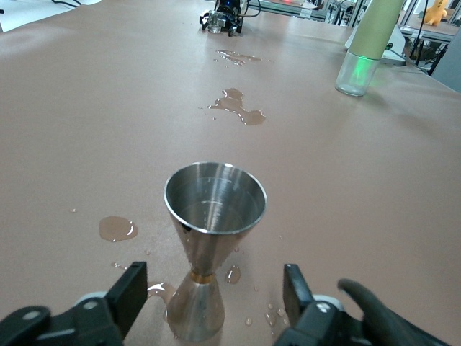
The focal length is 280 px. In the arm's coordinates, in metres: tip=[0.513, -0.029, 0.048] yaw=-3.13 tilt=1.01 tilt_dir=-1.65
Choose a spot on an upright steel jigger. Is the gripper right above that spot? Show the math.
Upright steel jigger: pixel (212, 238)
Spot straight below the gripper: (214, 287)
Gap right in the picture ≈ -0.005 m
Gap up in the picture ≈ -0.014 m (measured in the arm's xy plane; from this camera angle, the point appears above the landing spot)
Picture right, in the arm's axes = (cos(yaw), sin(yaw)) = (cos(-3.13), sin(-3.13)) = (-1.000, -0.012)
Picture up, in the arm's axes = (-sin(yaw), cos(yaw)) = (0.012, -1.000)
Move = gap right × picture right + gap up × picture up = -0.005 × (-1.000, -0.012) + (-0.014) × (0.012, -1.000) = (0.005, 0.014) m
New position = tip + move = (0.513, -0.029) + (0.005, 0.014) = (0.518, -0.015) m
Length of the move = √(0.005² + 0.014²) = 0.015 m
Lined up (within 0.02 m)? 0.015 < 0.02, so yes
